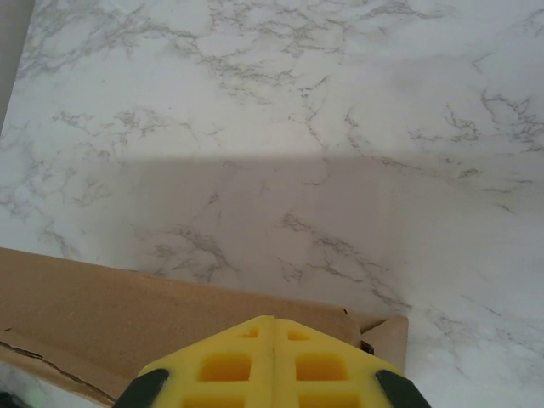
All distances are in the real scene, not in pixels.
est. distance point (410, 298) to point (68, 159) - 46.2 centimetres.
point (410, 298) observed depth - 24.4 centimetres.
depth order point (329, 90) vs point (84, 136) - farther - Point (84, 136).
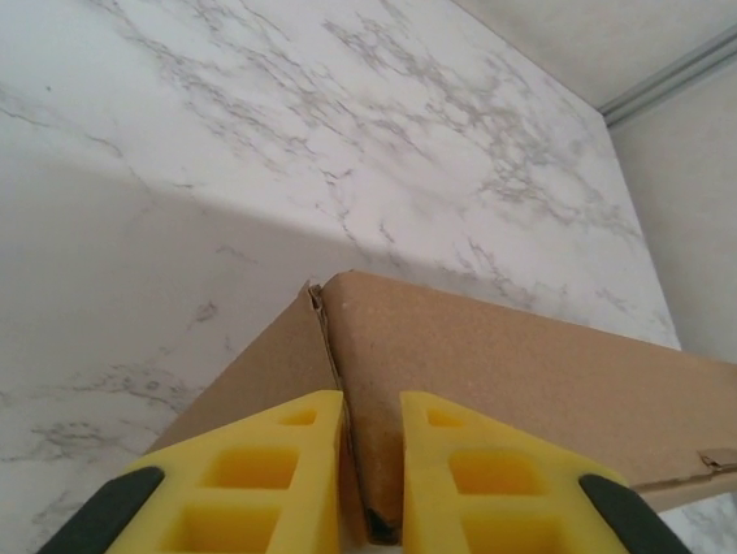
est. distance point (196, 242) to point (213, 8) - 17.6 centimetres.
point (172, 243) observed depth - 25.6 centimetres.
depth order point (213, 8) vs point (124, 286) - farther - Point (213, 8).
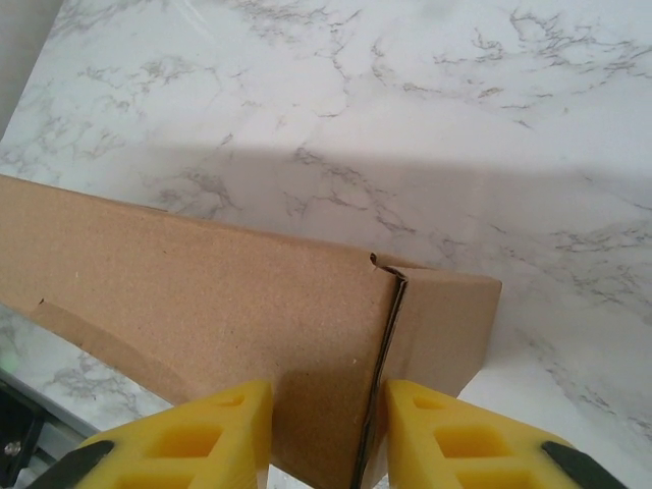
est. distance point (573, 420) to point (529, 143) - 15.7 centimetres.
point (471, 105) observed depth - 26.8 centimetres.
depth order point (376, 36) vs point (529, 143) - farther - Point (376, 36).
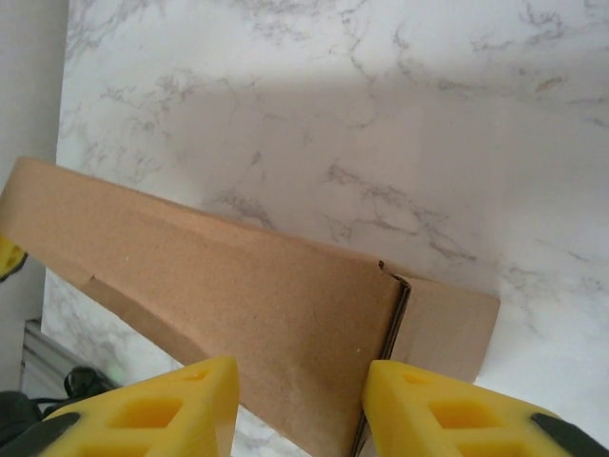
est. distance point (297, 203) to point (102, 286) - 17.2 centimetres.
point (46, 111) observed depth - 64.0 centimetres.
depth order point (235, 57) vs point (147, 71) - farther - Point (147, 71).
